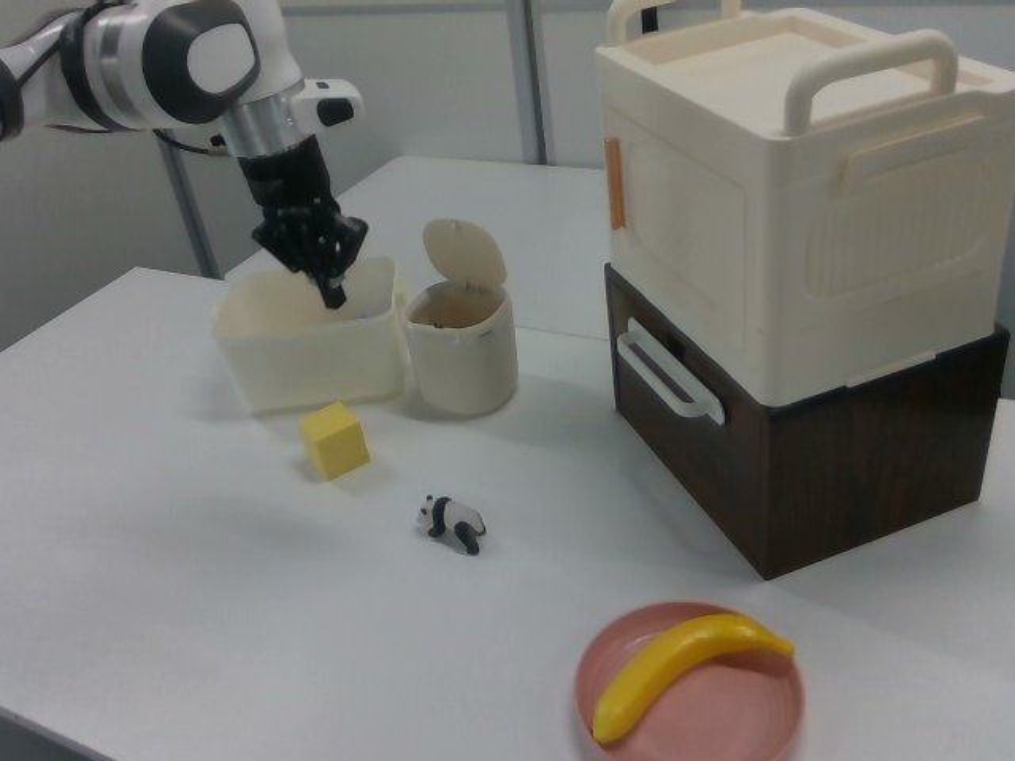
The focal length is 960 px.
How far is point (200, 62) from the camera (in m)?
0.736
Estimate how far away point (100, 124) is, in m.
0.788
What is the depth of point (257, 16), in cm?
79.6
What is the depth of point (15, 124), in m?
0.740
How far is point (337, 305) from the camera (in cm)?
97.8
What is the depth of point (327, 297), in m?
0.971
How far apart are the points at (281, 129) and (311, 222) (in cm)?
10.1
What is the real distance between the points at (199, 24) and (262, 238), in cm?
25.9
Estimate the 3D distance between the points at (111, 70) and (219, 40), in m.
0.084
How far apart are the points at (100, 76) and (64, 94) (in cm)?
4.9
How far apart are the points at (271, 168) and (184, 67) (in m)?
0.149
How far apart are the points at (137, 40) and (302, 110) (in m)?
0.160
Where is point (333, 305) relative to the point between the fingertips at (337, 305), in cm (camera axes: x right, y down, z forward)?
-0.1, 0.1, -1.4
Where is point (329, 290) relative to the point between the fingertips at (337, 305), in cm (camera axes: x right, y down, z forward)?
-0.4, -1.2, -2.3
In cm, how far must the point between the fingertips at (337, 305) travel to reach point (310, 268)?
5.2
